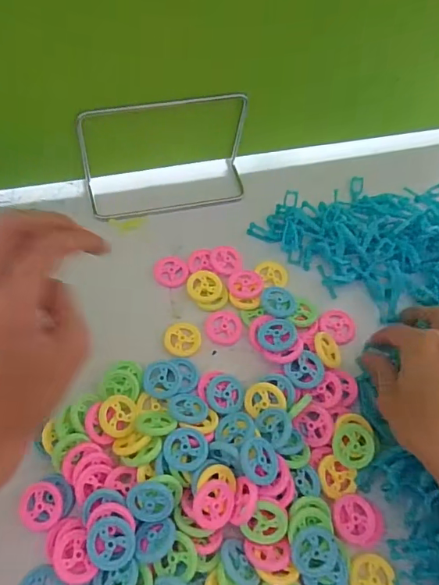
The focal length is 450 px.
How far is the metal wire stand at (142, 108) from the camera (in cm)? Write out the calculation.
Opposite edges: (74, 130), (248, 110)
Real size: about 15.9 cm
Apparent size = sqrt((248 - 74)^2 + (130 - 110)^2) = 175 px
Distance = focal length * real size / apparent size = 450 * 15.9 / 175 = 40.9 cm
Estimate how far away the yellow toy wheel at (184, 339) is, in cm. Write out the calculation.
Opposite edges: (162, 339), (202, 339)
Real size: about 3.2 cm
Apparent size = 202 - 162 = 40 px
Distance = focal length * real size / apparent size = 450 * 3.2 / 40 = 36.0 cm
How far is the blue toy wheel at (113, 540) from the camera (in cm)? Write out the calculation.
Opposite edges: (110, 516), (110, 570)
Real size: about 3.4 cm
Apparent size = 570 - 516 = 54 px
Distance = focal length * real size / apparent size = 450 * 3.4 / 54 = 28.3 cm
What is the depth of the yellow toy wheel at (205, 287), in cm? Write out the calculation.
Opposite edges: (186, 288), (225, 288)
Real size: about 3.4 cm
Apparent size = 225 - 186 = 39 px
Distance = focal length * real size / apparent size = 450 * 3.4 / 39 = 39.2 cm
